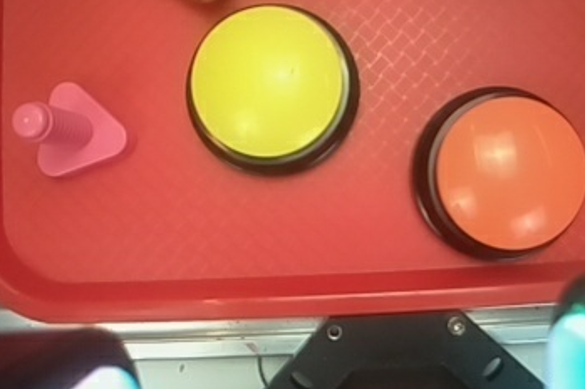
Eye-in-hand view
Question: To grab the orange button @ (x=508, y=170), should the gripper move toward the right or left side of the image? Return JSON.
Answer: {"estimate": "right"}

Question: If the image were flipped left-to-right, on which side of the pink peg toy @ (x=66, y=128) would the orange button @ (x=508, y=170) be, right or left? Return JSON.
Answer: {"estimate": "left"}

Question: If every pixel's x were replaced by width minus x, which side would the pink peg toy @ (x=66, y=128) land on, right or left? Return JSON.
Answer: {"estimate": "right"}

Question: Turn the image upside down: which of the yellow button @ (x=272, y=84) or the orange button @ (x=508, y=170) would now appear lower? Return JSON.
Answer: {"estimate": "the yellow button"}

